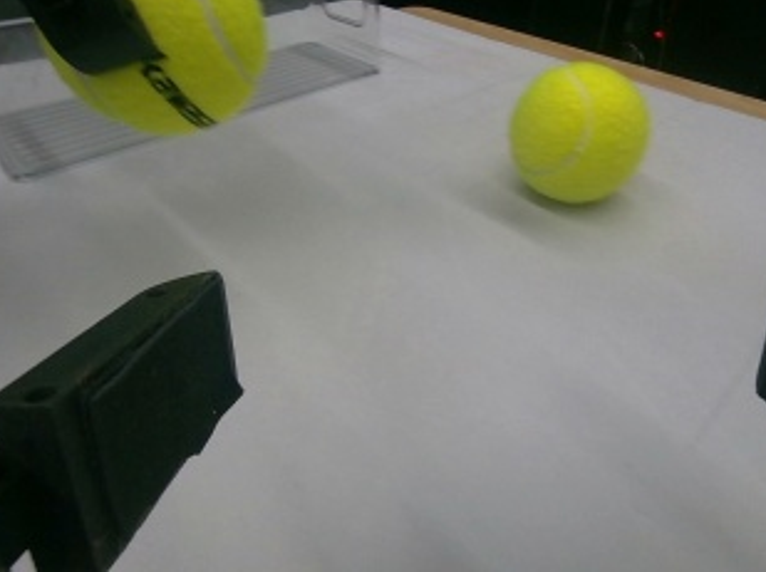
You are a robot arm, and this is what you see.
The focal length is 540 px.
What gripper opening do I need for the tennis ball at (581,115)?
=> 6.1 cm
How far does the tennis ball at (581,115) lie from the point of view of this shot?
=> 23.1 cm
